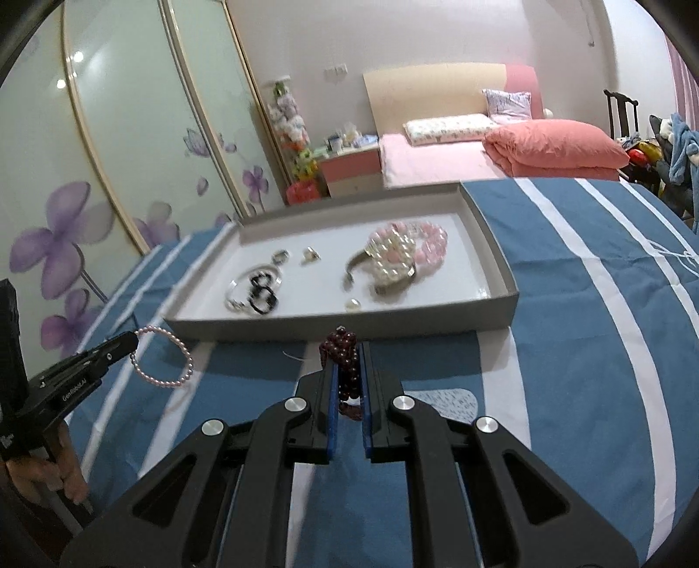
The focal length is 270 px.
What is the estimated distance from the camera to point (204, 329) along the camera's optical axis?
0.227m

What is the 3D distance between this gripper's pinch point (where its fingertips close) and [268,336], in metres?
0.111

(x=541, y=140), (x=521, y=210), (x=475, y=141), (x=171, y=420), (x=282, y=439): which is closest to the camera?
(x=282, y=439)

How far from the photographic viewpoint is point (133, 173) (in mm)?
795

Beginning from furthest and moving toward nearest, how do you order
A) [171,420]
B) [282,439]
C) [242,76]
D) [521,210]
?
[242,76] → [521,210] → [171,420] → [282,439]

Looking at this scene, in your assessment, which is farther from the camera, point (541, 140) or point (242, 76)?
point (242, 76)

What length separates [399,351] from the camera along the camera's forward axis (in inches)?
7.40

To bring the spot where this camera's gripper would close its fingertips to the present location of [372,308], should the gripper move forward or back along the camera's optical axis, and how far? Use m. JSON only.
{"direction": "forward", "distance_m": 0.096}

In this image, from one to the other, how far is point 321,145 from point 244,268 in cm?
210.4

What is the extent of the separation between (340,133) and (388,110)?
44.6 centimetres

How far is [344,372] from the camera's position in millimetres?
114

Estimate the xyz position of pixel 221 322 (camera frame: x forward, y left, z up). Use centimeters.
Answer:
(21.2, 11.0, -3.3)

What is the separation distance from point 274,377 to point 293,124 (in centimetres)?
209.8

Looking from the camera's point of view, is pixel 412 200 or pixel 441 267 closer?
pixel 441 267

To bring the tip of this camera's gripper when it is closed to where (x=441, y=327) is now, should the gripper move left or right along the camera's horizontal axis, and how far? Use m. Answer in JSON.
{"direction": "right", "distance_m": 0.063}

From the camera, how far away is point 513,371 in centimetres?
15.0

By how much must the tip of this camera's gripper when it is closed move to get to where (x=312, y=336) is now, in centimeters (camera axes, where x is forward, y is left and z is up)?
(7.6, 3.0, -0.4)

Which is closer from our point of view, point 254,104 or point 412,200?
point 412,200

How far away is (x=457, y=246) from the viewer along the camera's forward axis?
25.9 cm

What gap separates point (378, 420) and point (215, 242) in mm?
455

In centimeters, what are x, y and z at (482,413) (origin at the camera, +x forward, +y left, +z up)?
(13.7, -8.1, -7.9)

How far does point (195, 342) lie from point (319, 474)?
0.192m

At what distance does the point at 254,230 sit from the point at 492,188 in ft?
1.185

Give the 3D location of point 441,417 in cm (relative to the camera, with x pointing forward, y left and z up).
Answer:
(6.9, -2.7, -3.9)

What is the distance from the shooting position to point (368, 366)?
3.95 inches

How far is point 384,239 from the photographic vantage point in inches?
10.78

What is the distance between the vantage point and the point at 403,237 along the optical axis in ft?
0.788
